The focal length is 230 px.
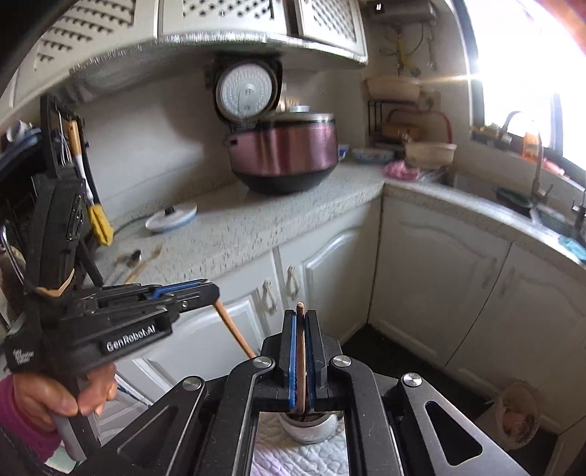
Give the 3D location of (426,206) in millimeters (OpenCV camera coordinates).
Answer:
(394, -159, 584)

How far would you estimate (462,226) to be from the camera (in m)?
0.514

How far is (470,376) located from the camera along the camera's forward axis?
0.638 m

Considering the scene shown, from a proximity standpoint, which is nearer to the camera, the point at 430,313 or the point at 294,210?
the point at 294,210

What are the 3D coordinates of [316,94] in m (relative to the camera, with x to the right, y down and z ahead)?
(0.103, -0.792, 0.870)

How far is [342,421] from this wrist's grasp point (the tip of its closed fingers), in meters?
0.348

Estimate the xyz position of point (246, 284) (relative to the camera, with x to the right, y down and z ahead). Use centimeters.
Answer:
(-10.2, 5.2, 46.6)

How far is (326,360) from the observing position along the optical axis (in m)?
0.083

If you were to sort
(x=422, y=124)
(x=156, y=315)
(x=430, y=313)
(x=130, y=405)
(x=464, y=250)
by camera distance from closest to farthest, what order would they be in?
(x=156, y=315), (x=130, y=405), (x=464, y=250), (x=430, y=313), (x=422, y=124)

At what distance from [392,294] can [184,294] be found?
86.2cm

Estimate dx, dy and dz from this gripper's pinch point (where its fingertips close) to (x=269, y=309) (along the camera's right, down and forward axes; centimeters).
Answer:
(-6.4, 8.4, 41.2)

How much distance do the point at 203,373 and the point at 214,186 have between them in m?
0.630

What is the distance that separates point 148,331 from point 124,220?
0.694 m

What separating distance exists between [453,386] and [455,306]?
44.1 centimetres

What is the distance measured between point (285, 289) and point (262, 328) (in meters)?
0.118

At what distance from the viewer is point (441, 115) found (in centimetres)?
75.6

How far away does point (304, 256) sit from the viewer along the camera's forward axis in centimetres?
55.3

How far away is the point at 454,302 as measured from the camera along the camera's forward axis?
0.628 m

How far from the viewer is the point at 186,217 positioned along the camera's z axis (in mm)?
511

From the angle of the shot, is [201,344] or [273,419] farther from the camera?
[201,344]

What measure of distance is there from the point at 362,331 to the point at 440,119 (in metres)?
1.143

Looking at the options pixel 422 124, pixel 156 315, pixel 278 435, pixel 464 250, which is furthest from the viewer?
pixel 422 124

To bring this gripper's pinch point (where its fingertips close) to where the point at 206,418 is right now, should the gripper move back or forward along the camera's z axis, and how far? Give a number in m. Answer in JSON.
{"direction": "back", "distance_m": 0.069}

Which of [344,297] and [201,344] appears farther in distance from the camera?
[344,297]

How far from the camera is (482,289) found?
52.2 centimetres

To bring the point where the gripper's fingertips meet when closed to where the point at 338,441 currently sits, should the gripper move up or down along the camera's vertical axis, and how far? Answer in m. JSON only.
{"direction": "down", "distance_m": 0.288}

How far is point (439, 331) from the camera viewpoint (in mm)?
723
